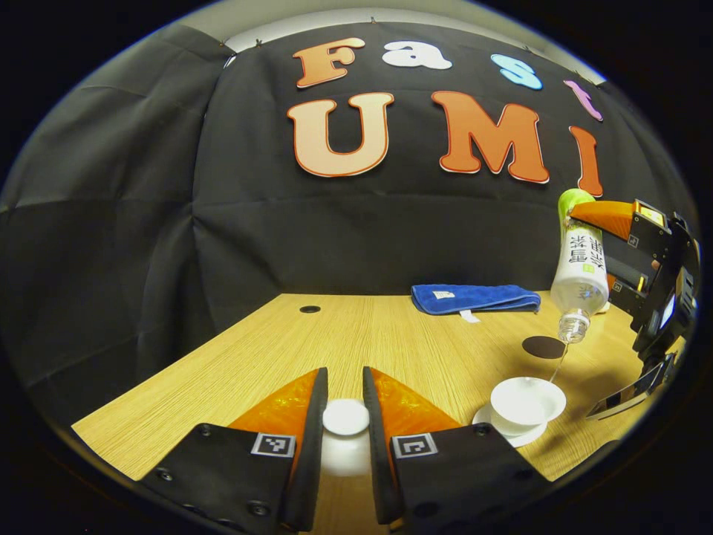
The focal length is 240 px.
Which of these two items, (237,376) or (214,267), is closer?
(237,376)

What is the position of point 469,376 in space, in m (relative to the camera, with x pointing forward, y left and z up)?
(0.291, -0.170, -0.181)

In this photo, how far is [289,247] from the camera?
0.688m

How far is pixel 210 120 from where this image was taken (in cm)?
52.7

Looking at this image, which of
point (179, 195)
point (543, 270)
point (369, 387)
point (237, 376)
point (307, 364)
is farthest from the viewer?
point (543, 270)

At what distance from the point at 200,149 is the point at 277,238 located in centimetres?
44.0

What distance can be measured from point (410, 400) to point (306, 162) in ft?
2.242

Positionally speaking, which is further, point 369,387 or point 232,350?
point 232,350

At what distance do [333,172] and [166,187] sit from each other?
478 millimetres

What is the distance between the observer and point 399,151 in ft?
1.911

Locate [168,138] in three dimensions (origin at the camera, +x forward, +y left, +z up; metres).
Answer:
(0.409, 0.516, 0.420)

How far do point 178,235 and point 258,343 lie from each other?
431 millimetres

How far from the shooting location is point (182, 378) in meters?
0.240

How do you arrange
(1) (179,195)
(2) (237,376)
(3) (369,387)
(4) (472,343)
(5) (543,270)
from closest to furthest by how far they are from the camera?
(3) (369,387) → (2) (237,376) → (4) (472,343) → (1) (179,195) → (5) (543,270)

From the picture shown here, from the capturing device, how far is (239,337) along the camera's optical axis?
41.0 cm

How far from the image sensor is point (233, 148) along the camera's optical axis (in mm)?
583

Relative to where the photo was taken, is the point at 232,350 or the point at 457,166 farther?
the point at 457,166

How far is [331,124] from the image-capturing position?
574 millimetres

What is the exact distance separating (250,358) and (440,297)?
501mm

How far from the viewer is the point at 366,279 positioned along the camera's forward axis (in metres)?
0.711

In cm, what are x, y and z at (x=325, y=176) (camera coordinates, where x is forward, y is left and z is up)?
(62.2, 8.4, 29.2)

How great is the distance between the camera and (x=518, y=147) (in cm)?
50.0

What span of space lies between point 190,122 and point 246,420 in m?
0.846
